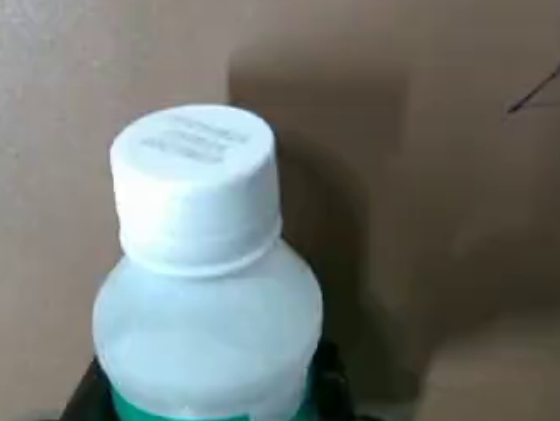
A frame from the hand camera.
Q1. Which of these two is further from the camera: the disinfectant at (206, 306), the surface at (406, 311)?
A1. surface at (406, 311)

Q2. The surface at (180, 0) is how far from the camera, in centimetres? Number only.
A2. 12.1

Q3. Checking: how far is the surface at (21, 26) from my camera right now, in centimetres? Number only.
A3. 12.9

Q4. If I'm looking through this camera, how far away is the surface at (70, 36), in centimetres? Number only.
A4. 12.9

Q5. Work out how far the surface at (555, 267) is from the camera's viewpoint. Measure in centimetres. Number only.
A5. 14.3

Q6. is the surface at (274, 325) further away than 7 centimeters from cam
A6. yes

